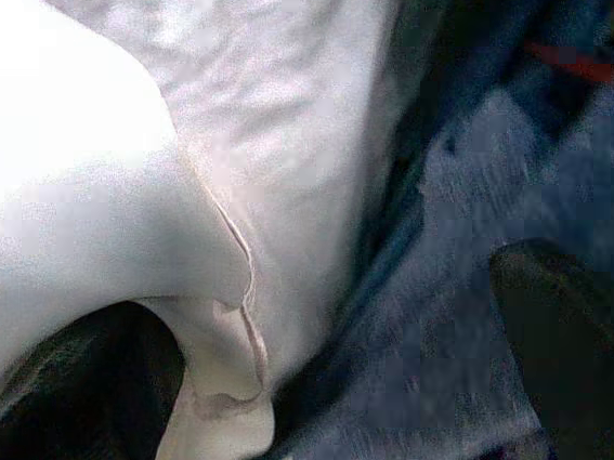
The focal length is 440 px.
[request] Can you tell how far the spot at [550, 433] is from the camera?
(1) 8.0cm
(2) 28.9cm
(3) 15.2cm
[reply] 1
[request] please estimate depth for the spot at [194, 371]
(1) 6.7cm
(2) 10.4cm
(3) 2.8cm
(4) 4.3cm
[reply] 2
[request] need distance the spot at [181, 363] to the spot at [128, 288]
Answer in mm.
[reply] 24mm
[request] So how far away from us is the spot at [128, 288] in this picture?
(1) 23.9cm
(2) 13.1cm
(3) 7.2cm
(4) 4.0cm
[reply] 3
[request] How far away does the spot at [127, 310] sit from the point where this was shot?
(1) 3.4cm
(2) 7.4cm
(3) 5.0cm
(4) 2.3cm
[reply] 2
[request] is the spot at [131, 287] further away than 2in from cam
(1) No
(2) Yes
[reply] 2
